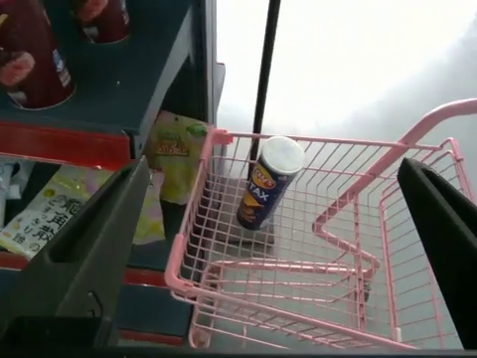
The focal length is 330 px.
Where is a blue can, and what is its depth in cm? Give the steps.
Location: (280, 160)
Edges: (250, 176), (284, 190)
Apparent size = sqrt((284 - 250)^2 + (190 - 176)^2) = 37 px
True size: about 5.9 cm
Depth = focal length * true size / apparent size = 330 * 5.9 / 37 = 52.6 cm
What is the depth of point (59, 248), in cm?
8.0
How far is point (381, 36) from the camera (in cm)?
227.4
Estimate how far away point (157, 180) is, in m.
0.57
